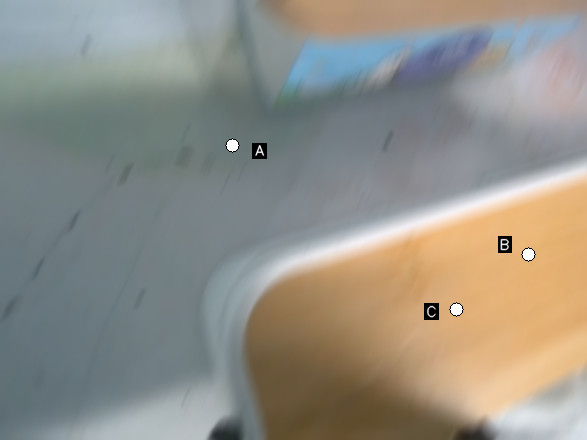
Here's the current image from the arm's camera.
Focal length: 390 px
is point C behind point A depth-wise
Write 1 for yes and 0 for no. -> 0
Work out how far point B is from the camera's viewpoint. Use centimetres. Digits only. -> 9.6
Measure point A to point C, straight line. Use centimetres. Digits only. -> 11.0
